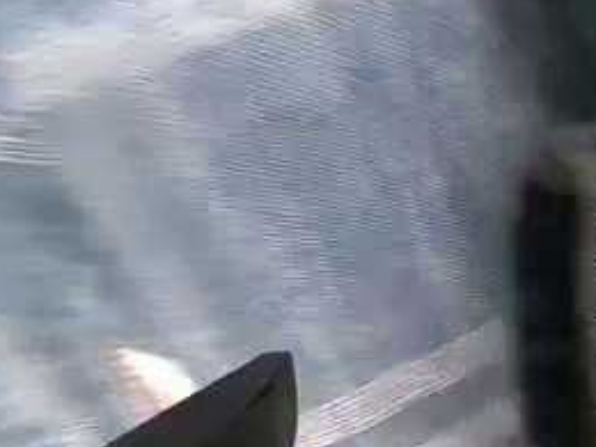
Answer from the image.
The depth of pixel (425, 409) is 13.1 cm.
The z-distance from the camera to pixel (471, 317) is 12.7 cm.
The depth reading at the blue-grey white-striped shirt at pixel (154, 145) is 13.1 cm.
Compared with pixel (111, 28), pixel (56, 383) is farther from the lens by 3.3 cm.
